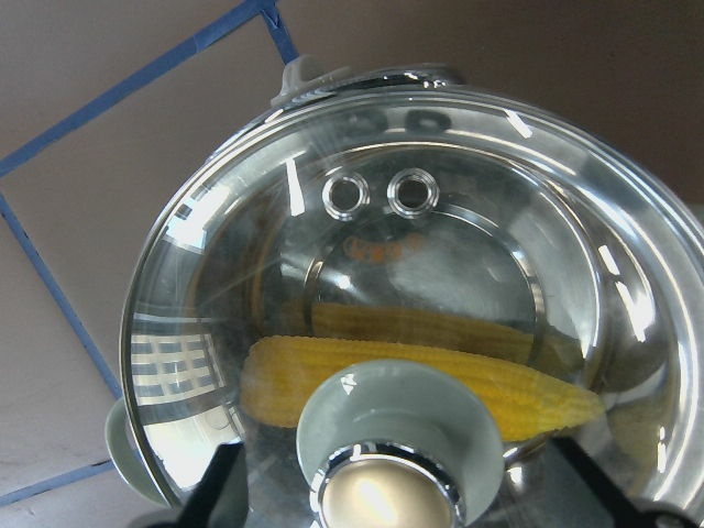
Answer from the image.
### Looking at this photo, what's the depth of the corn near x=497, y=388?
About 0.239m

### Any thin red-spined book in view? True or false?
False

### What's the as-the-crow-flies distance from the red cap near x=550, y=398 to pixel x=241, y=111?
I don't see the red cap anywhere in the frame.

### The knob — depth?
About 0.130m

